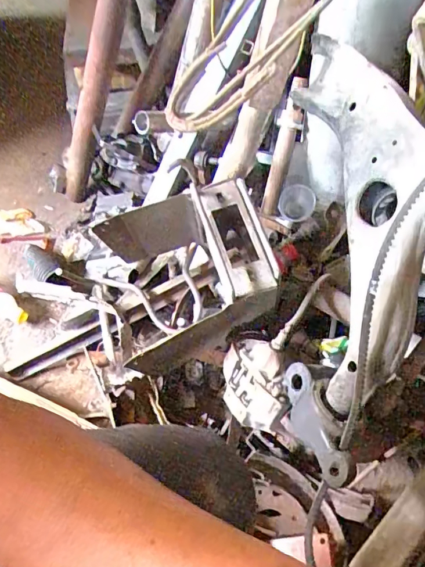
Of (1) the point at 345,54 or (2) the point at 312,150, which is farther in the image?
(2) the point at 312,150

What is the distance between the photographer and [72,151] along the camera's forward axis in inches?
47.61

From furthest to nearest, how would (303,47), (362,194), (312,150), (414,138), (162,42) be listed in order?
(162,42) → (312,150) → (303,47) → (362,194) → (414,138)

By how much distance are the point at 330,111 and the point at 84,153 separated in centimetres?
79.7

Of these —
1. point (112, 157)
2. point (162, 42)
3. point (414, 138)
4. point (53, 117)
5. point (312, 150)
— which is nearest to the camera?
point (414, 138)

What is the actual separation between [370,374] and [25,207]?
42.33 inches

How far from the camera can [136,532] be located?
249 millimetres

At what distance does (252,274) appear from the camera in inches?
25.95

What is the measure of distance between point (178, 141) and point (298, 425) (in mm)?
751

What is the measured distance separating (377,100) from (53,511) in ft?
1.766

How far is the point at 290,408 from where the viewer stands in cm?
60.1

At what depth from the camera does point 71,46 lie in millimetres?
1188

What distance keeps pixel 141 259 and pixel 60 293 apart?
182 mm

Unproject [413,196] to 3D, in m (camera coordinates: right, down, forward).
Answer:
(0.195, -0.084, 0.427)

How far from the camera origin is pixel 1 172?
132.1 centimetres

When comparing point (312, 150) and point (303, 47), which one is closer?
point (303, 47)

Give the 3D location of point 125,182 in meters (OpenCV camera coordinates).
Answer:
(-0.237, -0.276, 1.204)

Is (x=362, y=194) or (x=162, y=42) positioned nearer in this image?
(x=362, y=194)

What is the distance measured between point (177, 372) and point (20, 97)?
0.964 meters

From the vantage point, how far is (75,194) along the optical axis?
1.249m

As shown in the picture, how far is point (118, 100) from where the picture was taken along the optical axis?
1.272 metres

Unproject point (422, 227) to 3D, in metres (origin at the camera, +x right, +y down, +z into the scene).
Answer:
(0.217, -0.058, 0.454)

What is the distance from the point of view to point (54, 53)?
1.231 metres
